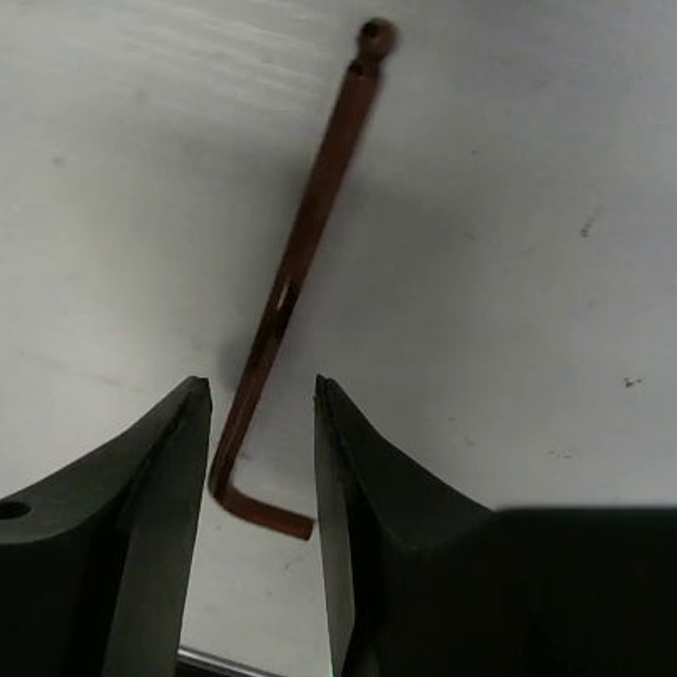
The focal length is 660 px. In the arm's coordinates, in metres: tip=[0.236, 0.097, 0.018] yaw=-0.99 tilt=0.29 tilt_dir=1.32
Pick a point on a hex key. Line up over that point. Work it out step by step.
Hex key: pixel (296, 269)
Going straight down, the gripper lands at: (270, 362)
Offset right in the picture ≈ 0.006 m
Offset up in the picture ≈ 0.028 m
Picture right, in the arm's axes = (cos(yaw), sin(yaw)) = (cos(-0.99), sin(-0.99)) = (0.549, -0.836)
Picture up, in the arm's axes = (-sin(yaw), cos(yaw)) = (0.836, 0.549)
Move = offset right * picture right + offset up * picture up = 0.006 * (0.549, -0.836) + 0.028 * (0.836, 0.549) = (0.027, 0.010) m
New position = tip + move = (0.236, 0.097) + (0.027, 0.010) = (0.263, 0.107) m
Distance to move = sqrt(0.027^2 + 0.010^2) = 0.029 m
Lined up before the move (within 0.02 m)? 0.029 >= 0.02, so no
